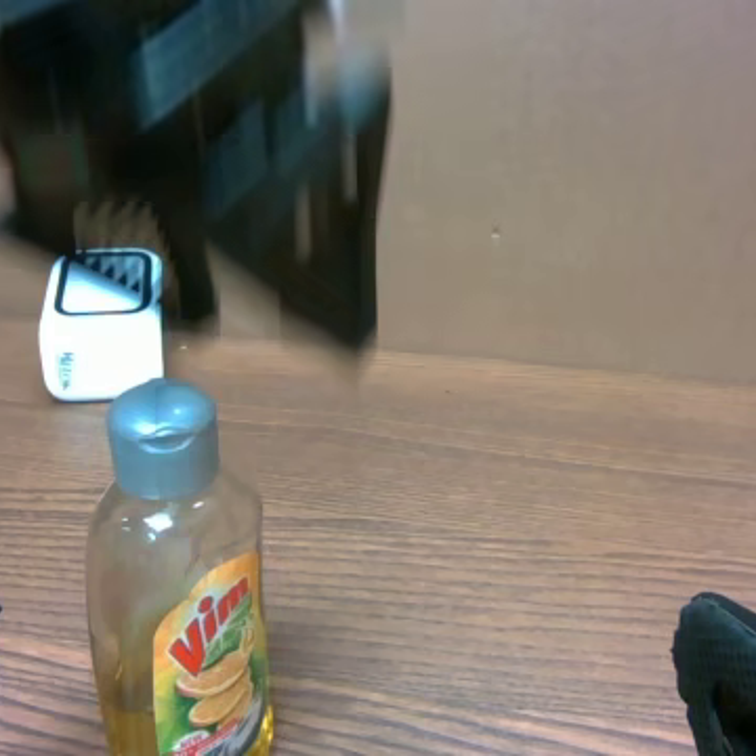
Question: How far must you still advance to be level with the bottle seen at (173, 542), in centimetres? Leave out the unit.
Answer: 8.7

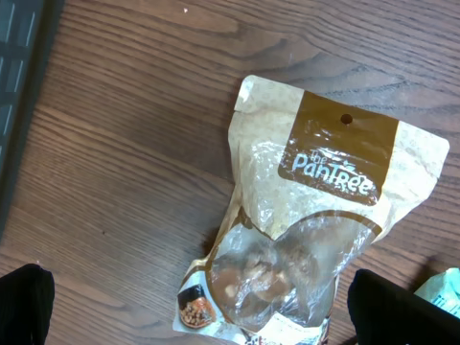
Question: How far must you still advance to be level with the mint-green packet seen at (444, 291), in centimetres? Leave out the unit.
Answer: 9.4

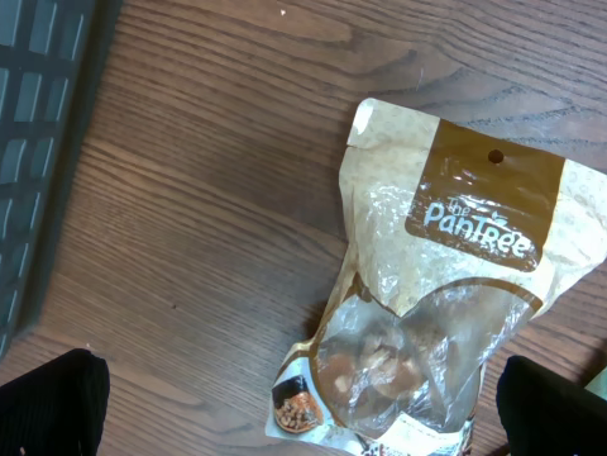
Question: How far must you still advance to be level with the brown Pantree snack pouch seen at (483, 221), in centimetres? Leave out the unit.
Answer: 12.1

